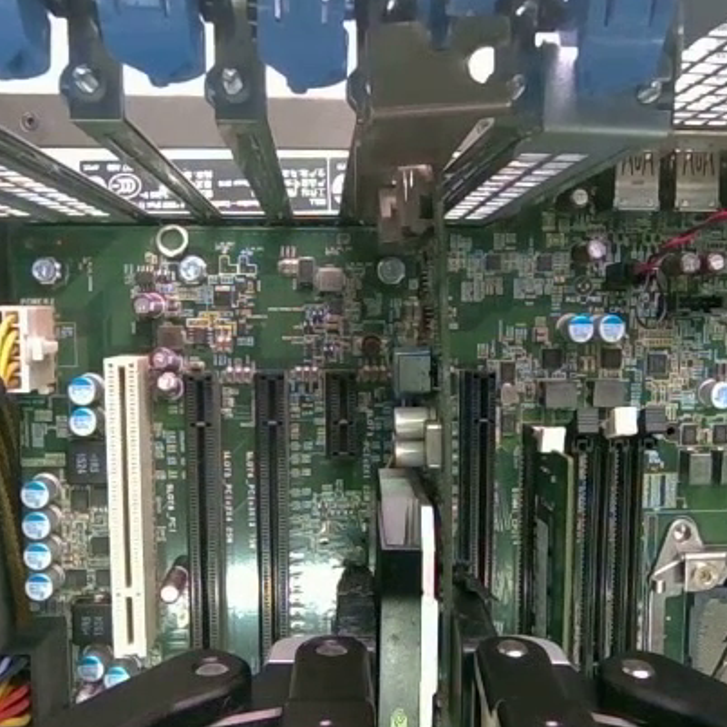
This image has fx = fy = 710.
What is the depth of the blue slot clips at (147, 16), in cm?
8.9
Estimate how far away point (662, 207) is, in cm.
20.4
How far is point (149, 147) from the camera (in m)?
0.121
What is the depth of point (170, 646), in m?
0.215
